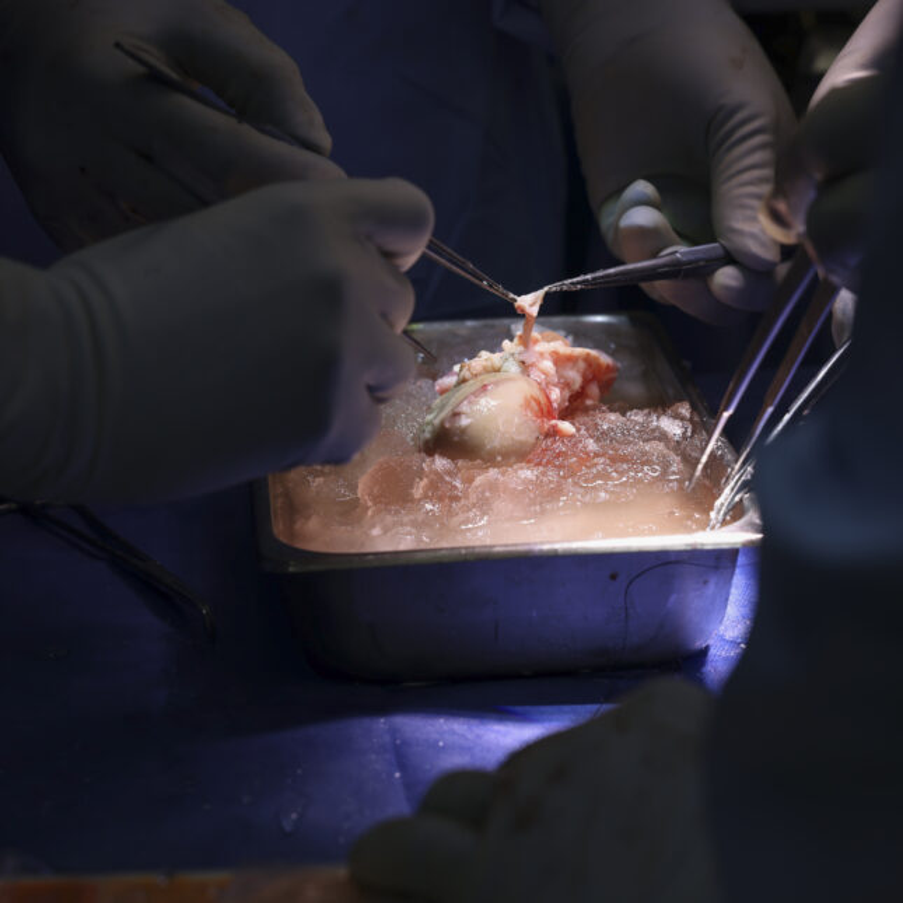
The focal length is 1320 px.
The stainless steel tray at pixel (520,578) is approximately 171mm in width.
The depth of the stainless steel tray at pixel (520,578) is 476mm.
